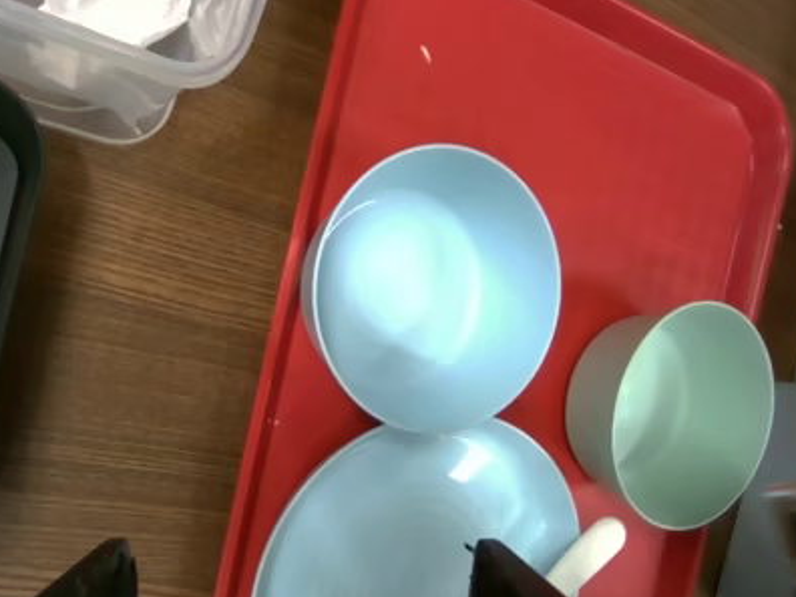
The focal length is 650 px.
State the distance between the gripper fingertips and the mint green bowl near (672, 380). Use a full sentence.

Measured from the fingertips, the mint green bowl is 14.2 inches away.

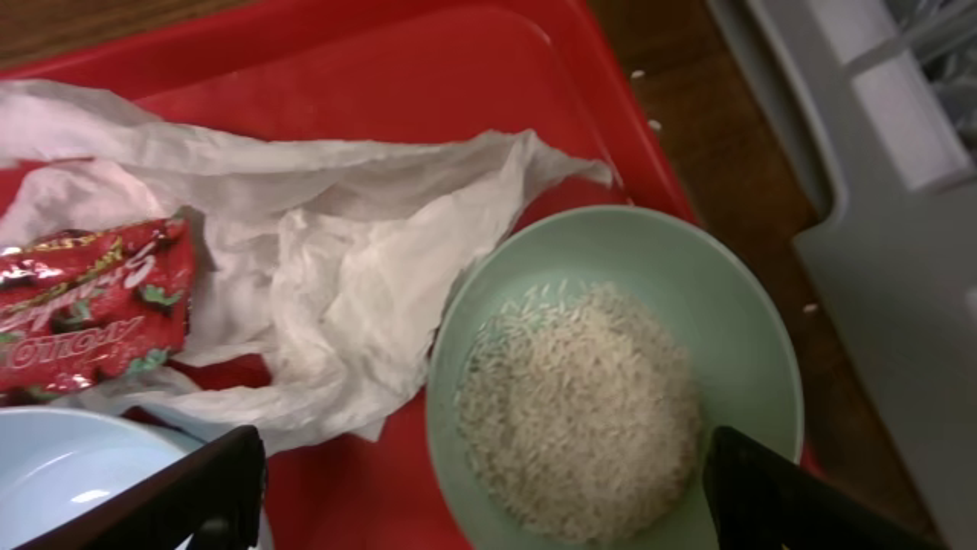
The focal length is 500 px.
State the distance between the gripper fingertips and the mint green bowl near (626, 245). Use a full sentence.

Measured from the fingertips, the mint green bowl is 3.9 inches away.

